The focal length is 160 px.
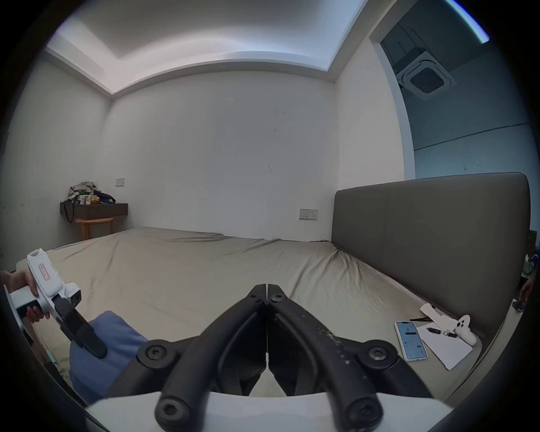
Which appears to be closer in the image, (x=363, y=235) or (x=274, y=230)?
(x=363, y=235)

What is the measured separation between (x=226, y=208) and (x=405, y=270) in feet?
4.601

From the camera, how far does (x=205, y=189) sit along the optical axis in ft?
4.631

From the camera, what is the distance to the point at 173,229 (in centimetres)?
142.6

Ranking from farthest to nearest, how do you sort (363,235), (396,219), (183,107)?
(183,107)
(363,235)
(396,219)

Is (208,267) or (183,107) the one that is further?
(183,107)

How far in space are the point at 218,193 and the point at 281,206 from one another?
1.959 ft

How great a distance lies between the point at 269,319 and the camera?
81 mm

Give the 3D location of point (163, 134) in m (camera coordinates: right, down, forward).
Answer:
(-1.153, -0.889, 1.333)

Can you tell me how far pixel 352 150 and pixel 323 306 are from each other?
4.092 feet

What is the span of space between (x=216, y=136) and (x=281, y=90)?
0.860 m

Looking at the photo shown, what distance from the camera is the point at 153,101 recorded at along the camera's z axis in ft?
4.184

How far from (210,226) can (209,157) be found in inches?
25.95

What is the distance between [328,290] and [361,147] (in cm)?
108.0

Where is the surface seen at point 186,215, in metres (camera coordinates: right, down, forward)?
(-0.818, -0.007, 1.421)

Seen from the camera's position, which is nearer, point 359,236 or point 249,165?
point 359,236

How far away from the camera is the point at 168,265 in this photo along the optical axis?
2.150 ft

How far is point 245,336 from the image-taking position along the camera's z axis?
0.202 ft

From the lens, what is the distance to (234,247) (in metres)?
1.099

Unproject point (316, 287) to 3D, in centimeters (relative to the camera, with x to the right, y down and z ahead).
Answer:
(19.4, 29.6, 60.9)

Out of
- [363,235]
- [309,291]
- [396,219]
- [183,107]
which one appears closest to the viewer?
[309,291]

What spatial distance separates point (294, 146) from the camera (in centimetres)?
141.8

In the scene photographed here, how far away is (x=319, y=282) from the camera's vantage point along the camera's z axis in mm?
656
